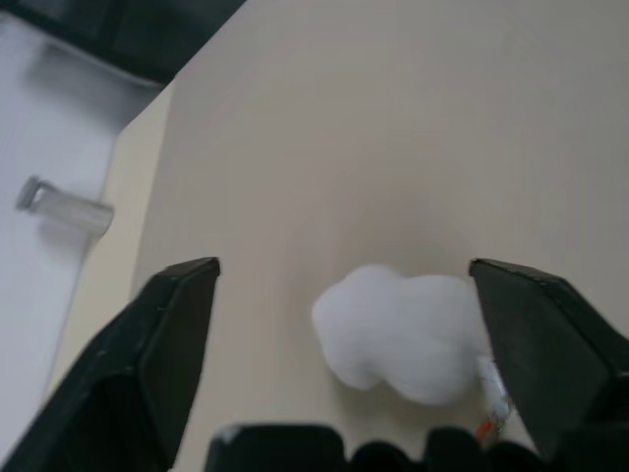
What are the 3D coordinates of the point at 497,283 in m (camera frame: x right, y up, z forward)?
(0.043, -0.011, 0.090)

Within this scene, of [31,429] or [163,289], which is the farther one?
[163,289]

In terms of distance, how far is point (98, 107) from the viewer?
783 millimetres

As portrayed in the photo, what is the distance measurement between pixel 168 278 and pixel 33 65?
0.898 metres

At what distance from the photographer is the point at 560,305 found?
6.9 centimetres

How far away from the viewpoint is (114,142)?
773 mm

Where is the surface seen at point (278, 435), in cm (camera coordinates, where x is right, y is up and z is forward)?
(-0.5, -2.6, 5.2)

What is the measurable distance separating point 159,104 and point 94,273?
0.319 meters

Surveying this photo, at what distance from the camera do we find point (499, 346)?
87 millimetres

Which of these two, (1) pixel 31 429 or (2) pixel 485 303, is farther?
(2) pixel 485 303

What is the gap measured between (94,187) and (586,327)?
2.546 ft

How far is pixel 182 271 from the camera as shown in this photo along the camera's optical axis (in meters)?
0.083

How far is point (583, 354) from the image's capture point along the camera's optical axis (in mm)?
62

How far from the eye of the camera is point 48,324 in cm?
55.2

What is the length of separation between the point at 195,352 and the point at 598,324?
0.242 ft

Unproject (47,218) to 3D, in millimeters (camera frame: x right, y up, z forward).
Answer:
(-418, 30, 604)

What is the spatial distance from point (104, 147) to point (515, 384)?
838 millimetres

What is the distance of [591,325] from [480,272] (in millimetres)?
37

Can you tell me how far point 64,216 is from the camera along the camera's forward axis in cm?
59.0

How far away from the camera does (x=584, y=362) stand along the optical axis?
6.2 centimetres
